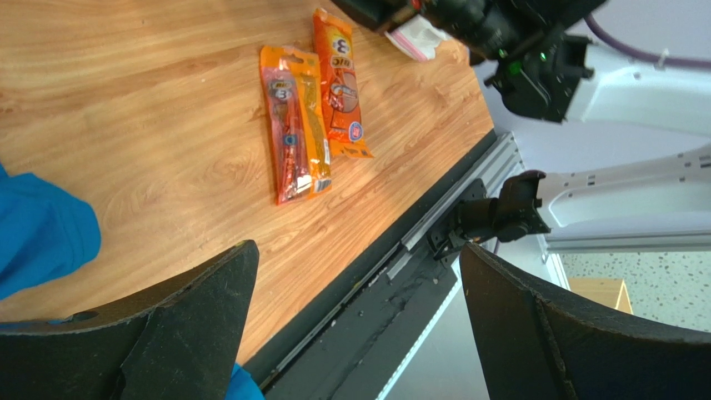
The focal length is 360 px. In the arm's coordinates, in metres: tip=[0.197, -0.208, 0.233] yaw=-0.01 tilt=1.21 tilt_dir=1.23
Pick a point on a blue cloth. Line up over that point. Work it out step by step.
Blue cloth: at (50, 236)
Going straight down, the gripper lands at: (188, 263)
Error right in the image ≈ -0.095 m
Error up in the image ≈ 0.012 m
Image right, in the arm's axes = (cos(yaw), sin(yaw)) = (cos(-0.01), sin(-0.01)) = (1.000, -0.010)
Image up, in the arm's axes = (-sin(yaw), cos(yaw)) = (0.010, 1.000)
Move = error right * image right + error up * image up = -0.095 * (1.000, -0.010) + 0.012 * (0.010, 1.000) = (-0.095, 0.013) m
Target = tip + move = (0.197, -0.208) + (-0.095, 0.013) = (0.102, -0.195) m
Length of the move = sqrt((-0.095)^2 + 0.013^2) = 0.096 m
Already lined up (within 0.02 m)? 0.096 >= 0.02, so no
